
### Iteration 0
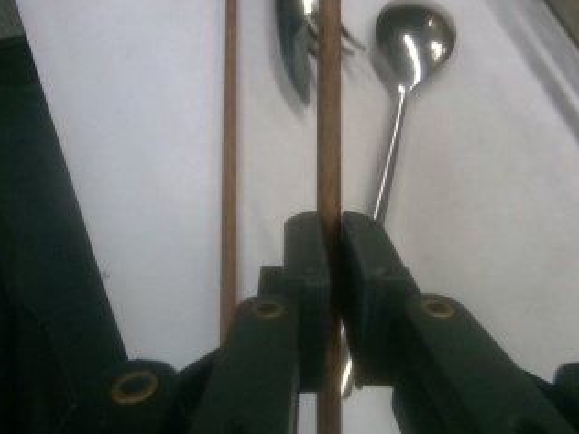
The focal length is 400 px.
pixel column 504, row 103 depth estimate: 0.18 m
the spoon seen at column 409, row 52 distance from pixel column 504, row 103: 0.05 m

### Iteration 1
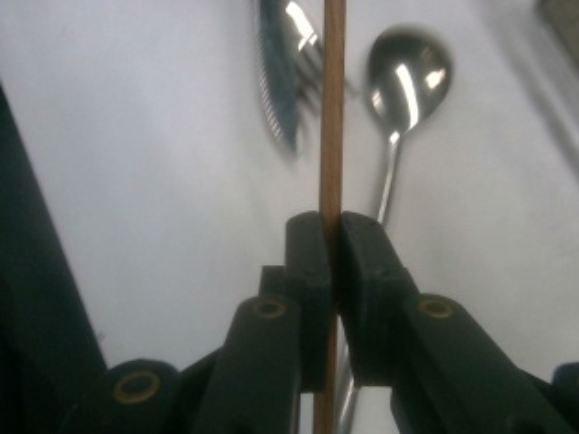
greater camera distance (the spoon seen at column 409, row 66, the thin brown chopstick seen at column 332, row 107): the spoon
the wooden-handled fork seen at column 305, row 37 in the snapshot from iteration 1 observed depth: 0.18 m
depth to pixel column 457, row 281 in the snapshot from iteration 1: 0.17 m
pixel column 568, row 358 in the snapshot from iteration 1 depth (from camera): 0.16 m
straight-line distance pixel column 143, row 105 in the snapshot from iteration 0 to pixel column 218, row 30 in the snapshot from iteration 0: 0.05 m
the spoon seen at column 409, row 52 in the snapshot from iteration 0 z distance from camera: 0.18 m
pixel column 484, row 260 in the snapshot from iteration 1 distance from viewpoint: 0.17 m
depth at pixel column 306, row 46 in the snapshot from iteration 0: 0.18 m
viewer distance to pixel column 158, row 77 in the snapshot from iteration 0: 0.19 m
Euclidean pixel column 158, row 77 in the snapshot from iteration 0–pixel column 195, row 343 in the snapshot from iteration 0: 0.12 m
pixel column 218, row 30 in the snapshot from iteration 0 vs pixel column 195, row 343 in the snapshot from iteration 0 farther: pixel column 218, row 30 in the snapshot from iteration 0
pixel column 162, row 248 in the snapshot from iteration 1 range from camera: 0.17 m
